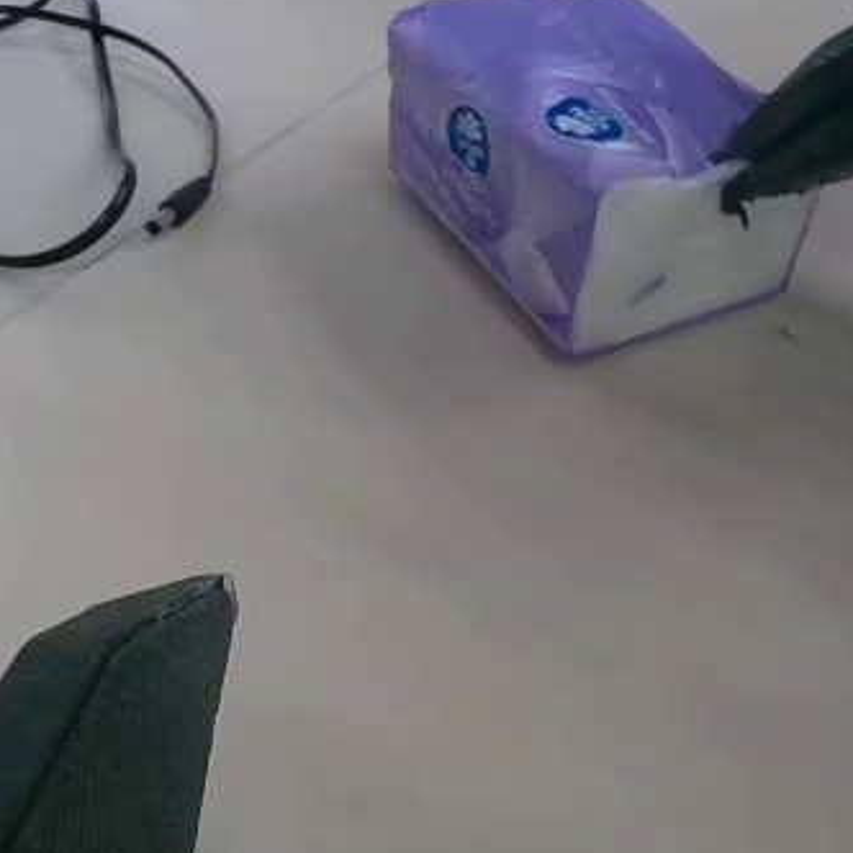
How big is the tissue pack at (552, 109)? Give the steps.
Physical size ≈ 13.3 cm
Opposite edges: (449, 0), (738, 304)
Apparent size = sqrt((738 - 449)^2 + (304 - 0)^2) = 419 px
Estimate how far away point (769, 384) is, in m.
0.30
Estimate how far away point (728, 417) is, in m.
0.29
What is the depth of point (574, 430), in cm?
28.9
